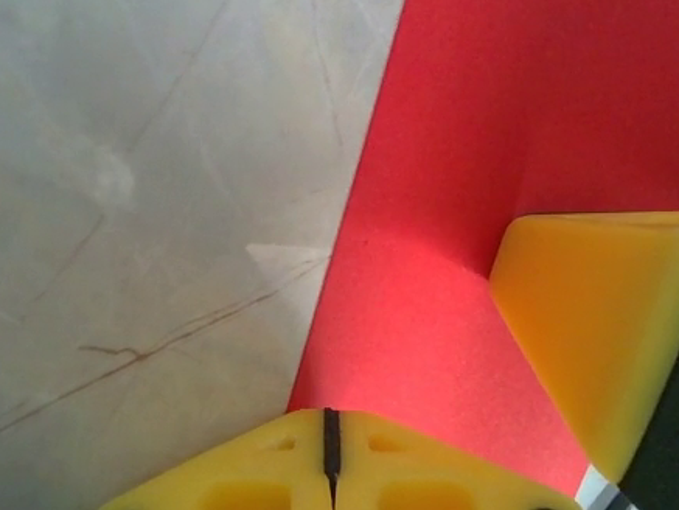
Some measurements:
point (x=272, y=223) depth from viewpoint:
7.3 cm.
point (x=650, y=78) vs point (x=163, y=303) nearer:
Point (x=163, y=303).
point (x=16, y=148) camera depth:
4.7 cm.
point (x=302, y=31) depth (from camera):
6.4 cm.
depth reading for point (x=334, y=235):
8.3 cm.
d(point (x=163, y=303), point (x=272, y=223)):
1.6 cm.
distance camera to point (x=313, y=353):
9.1 cm.
